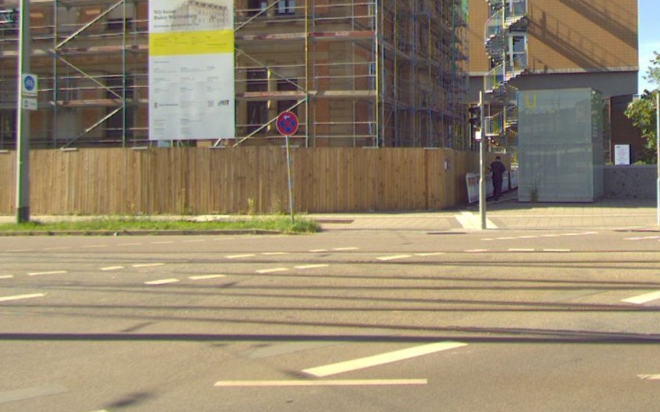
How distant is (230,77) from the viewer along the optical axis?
2548 cm

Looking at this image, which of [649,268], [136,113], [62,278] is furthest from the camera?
[136,113]

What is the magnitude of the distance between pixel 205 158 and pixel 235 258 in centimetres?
1192

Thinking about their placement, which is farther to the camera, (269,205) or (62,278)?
(269,205)

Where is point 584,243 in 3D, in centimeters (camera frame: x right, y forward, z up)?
(479, 1418, -69)

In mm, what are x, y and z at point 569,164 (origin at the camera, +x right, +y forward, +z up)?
(8926, 27916, 1455)

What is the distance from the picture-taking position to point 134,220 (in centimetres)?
2054

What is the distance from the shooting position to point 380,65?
3206 cm

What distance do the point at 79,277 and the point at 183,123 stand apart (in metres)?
15.1

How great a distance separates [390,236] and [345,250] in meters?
3.20

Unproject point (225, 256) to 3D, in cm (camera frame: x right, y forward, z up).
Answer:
(-171, 1330, -80)

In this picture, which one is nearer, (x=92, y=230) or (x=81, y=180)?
(x=92, y=230)

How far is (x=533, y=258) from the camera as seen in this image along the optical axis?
12040mm

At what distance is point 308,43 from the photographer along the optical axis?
2823 centimetres

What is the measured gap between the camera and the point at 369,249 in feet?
45.1

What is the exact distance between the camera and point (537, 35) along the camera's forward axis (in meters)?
52.1

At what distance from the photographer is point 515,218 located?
2120 centimetres

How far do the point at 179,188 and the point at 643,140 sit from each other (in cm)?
4009

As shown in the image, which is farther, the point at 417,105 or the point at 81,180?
the point at 417,105

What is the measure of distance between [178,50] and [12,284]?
16106mm

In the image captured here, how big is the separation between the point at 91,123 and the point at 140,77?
9.28 ft

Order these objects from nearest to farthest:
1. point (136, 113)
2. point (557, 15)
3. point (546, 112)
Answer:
point (546, 112), point (136, 113), point (557, 15)

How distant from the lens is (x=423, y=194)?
82.9ft
